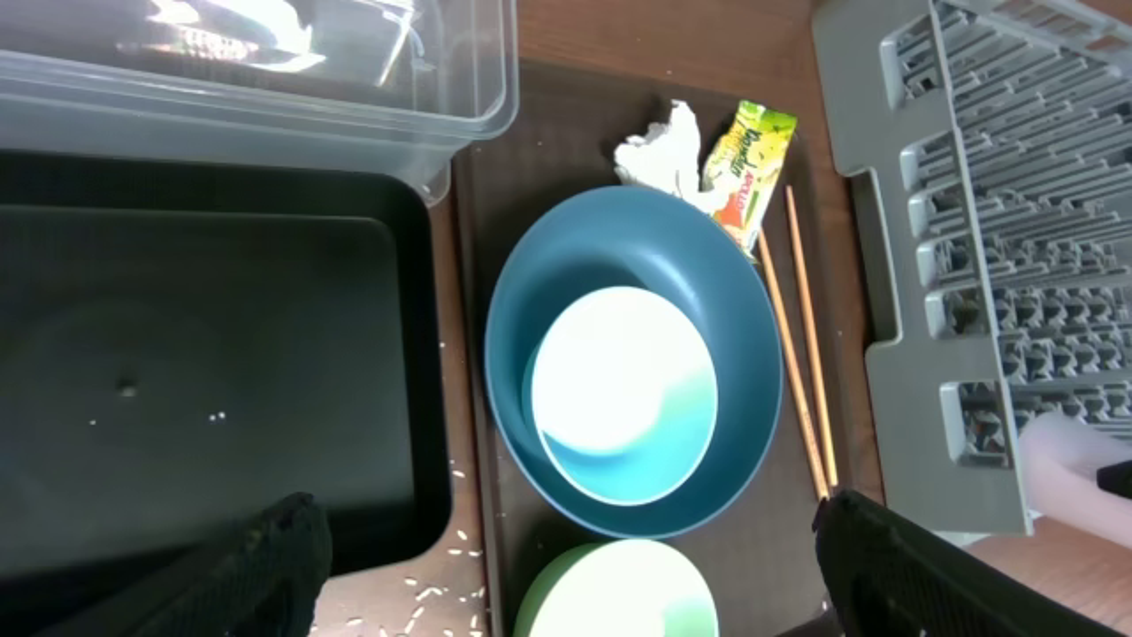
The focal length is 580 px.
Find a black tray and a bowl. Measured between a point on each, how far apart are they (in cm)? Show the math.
Black tray: pixel (221, 353), depth ≈ 27.3 cm
Bowl: pixel (623, 236), depth ≈ 36.9 cm
Gap in the image plane ≈ 21.3 cm
Depth gap = 36.9 - 27.3 = 9.6 cm
Straight-line distance = √(gap in the image plane² + depth gap²) = √(21.3² + 9.6²) = 23.4 cm
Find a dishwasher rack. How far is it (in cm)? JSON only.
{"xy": [977, 87], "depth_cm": 58.1}
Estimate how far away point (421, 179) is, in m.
0.311
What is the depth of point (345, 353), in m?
0.299
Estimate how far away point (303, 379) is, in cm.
28.8
